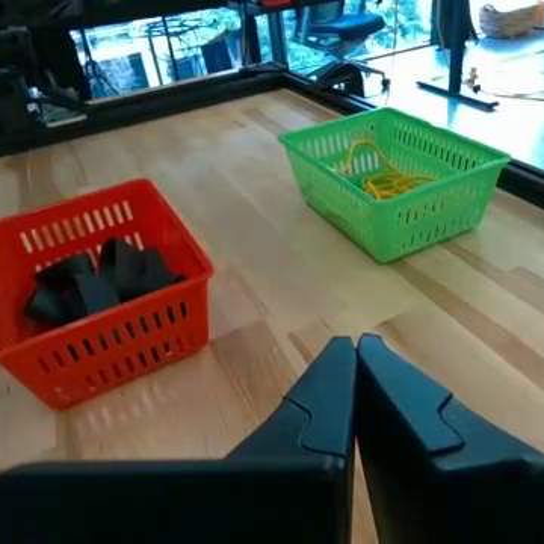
The green basket at (398,225) has a width of 5.2 inches.
